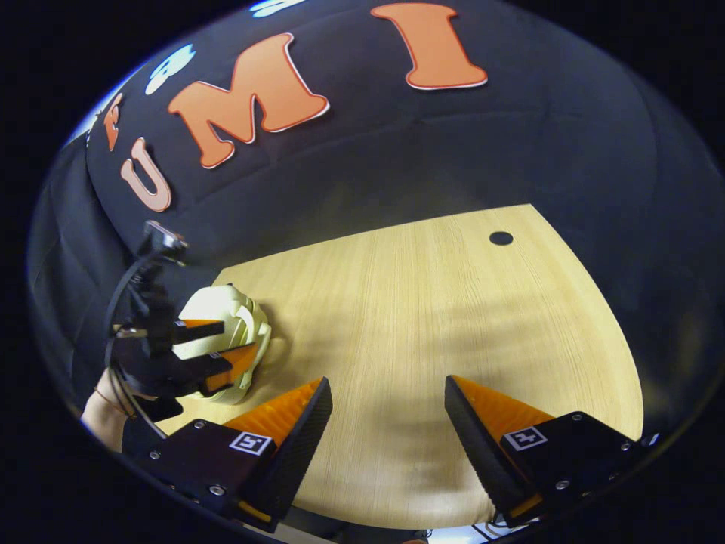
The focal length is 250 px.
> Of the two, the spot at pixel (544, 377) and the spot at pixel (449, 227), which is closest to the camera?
spot at pixel (544, 377)
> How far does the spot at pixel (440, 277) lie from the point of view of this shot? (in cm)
46.8
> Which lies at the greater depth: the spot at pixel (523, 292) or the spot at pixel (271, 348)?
spot at pixel (271, 348)
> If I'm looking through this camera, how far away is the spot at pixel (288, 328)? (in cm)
51.2
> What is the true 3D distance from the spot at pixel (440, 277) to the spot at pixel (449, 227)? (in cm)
18.8
